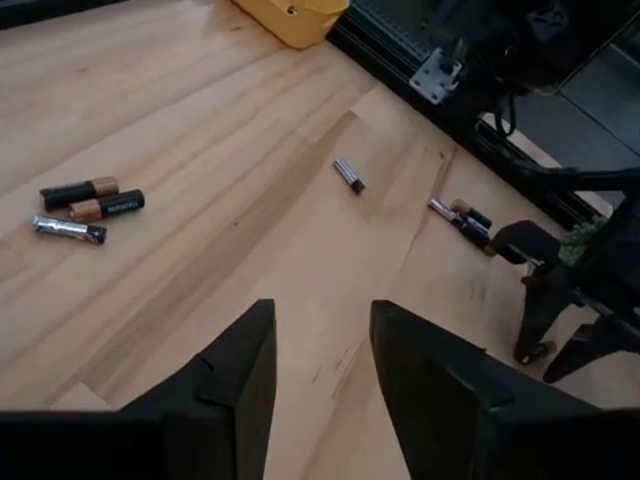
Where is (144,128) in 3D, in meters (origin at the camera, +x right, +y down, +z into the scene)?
(-0.145, -0.092, 0.346)

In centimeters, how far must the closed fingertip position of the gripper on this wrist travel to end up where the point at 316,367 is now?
20.5

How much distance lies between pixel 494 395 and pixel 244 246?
0.920 ft

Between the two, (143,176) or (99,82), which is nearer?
(143,176)

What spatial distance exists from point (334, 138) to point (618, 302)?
30.0 cm

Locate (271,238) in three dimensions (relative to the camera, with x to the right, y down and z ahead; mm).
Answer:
(-40, -2, 348)

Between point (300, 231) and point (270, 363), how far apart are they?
0.285 meters

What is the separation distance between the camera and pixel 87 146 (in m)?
0.309

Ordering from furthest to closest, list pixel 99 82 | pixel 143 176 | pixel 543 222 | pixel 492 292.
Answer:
pixel 543 222, pixel 492 292, pixel 99 82, pixel 143 176

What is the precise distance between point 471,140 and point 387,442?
1.466 ft

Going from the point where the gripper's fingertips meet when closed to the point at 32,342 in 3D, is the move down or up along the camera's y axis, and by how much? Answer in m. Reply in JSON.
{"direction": "down", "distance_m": 0.036}

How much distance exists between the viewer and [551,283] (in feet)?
1.274

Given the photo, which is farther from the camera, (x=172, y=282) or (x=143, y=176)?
(x=143, y=176)

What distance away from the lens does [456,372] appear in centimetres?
7.0

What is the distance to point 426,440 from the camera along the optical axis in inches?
3.05

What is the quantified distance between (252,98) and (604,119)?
13.078 feet

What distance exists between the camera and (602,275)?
379 mm

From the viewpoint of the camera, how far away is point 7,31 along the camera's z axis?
33.2 centimetres

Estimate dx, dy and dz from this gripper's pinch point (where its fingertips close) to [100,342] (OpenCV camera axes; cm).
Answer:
(-12.8, 3.9, 12.9)

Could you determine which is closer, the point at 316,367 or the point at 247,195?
the point at 316,367

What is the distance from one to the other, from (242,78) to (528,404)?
0.453 metres

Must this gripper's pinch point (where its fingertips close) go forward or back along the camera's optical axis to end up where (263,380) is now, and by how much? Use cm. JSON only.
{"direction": "back", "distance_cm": 3.1}

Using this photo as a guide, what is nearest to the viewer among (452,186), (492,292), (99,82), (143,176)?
(143,176)

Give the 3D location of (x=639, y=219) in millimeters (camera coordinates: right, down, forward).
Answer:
(271, -17, 389)

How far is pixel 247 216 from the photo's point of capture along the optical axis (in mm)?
349

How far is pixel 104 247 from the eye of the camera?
272 mm

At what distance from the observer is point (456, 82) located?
66.3 cm
